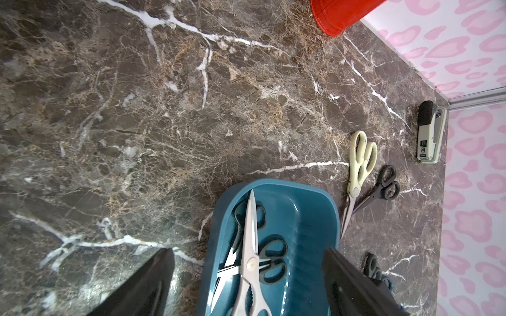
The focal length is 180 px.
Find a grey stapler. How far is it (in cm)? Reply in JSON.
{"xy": [431, 113], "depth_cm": 45.5}
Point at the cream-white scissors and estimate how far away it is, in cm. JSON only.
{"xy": [362, 152], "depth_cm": 34.5}
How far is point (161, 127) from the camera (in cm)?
19.6
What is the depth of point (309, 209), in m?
0.26
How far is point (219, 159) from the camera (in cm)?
22.6
